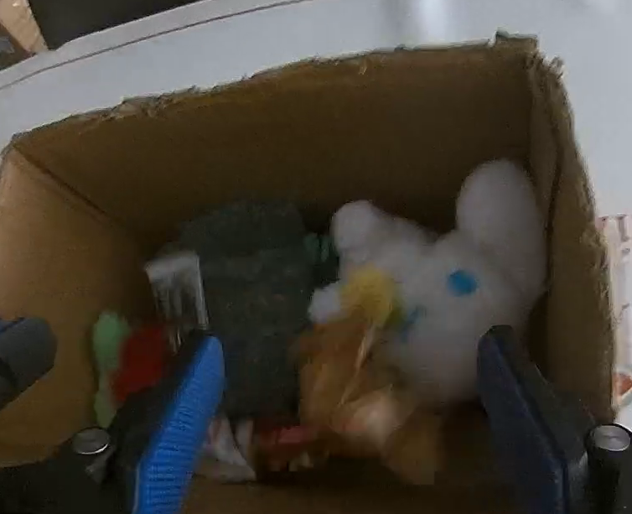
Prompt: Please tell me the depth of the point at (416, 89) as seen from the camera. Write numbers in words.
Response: one hundred fifty-nine millimetres

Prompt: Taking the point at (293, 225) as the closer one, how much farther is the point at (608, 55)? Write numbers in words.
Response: thirty-nine millimetres

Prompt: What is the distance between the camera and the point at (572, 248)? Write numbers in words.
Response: one hundred thirty-three millimetres

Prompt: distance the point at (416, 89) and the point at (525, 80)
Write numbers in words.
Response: thirty-six millimetres

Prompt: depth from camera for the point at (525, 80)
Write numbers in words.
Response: one hundred forty-seven millimetres

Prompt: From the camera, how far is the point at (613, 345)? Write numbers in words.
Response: one hundred two millimetres

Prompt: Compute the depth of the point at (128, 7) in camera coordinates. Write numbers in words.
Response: four hundred fifty-nine millimetres

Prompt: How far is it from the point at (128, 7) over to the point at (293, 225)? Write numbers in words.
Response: three hundred sixty-eight millimetres

